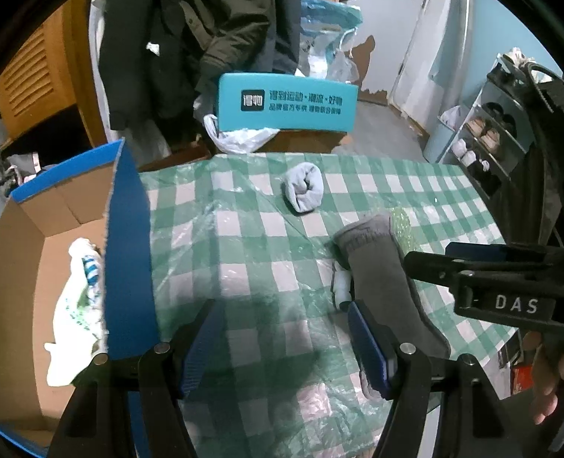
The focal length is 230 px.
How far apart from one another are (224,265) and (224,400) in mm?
135

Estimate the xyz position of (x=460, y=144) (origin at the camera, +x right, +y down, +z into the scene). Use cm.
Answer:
(94.6, -47.2, 87.1)

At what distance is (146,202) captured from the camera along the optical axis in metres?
0.262

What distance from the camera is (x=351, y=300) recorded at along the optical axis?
0.231m

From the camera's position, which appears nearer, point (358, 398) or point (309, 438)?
point (309, 438)

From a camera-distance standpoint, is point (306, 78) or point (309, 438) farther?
point (306, 78)

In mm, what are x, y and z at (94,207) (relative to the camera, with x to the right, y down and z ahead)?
(-261, -35, 236)

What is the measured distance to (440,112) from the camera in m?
1.056

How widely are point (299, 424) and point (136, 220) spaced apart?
25.8 cm

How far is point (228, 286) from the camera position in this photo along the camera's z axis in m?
0.216

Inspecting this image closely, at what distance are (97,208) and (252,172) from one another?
0.232m

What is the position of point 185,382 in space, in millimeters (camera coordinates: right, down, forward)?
(-33, 51, 59)

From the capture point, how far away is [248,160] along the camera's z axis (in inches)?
12.75

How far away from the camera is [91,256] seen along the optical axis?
17.9 cm

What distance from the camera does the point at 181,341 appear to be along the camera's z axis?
7.3cm

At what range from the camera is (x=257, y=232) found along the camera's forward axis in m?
0.265

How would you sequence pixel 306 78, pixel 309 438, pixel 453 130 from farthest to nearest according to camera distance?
pixel 453 130 → pixel 306 78 → pixel 309 438

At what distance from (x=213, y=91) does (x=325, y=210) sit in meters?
0.362

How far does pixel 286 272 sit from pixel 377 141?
4.014ft

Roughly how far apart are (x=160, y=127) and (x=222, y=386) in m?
0.820

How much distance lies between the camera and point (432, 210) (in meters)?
0.354

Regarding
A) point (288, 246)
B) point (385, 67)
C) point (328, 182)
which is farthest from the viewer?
point (385, 67)
